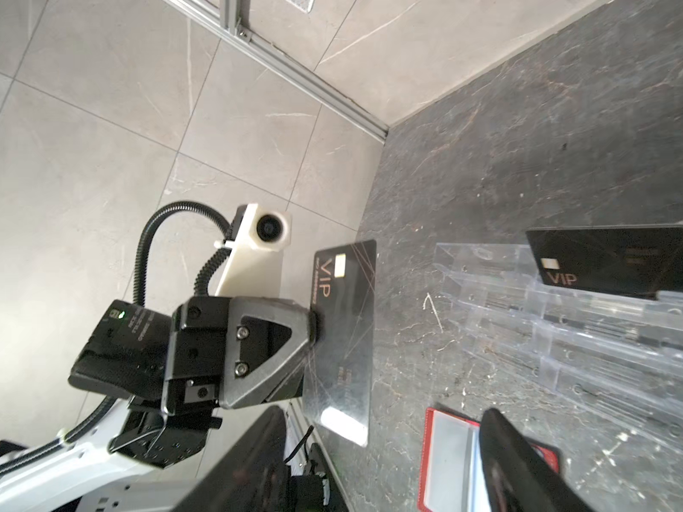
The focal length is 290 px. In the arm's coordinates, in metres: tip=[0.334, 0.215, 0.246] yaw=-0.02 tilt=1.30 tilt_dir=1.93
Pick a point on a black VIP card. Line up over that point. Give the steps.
Black VIP card: pixel (627, 260)
Going straight down, the gripper lands at: (638, 452)
Gap right in the image: about 0.062 m (as if seen from straight overhead; perspective puts the point's pixel left of the landing spot)
Gap up in the image: about 0.081 m
Image right, in the arm's axes = (cos(yaw), sin(yaw)) = (cos(-0.02), sin(-0.02)) = (1.000, -0.020)
Image up, in the arm's axes = (-sin(yaw), cos(yaw)) = (0.020, 1.000)
Move = gap right * image right + gap up * image up = 0.062 * (1.000, -0.020) + 0.081 * (0.020, 1.000) = (0.064, 0.080) m
Target = tip + move = (0.334, 0.215) + (0.064, 0.080) = (0.398, 0.295) m
Length of the move = sqrt(0.064^2 + 0.080^2) = 0.102 m
Lined up before moving (within 0.02 m)? 0.102 >= 0.02, so no
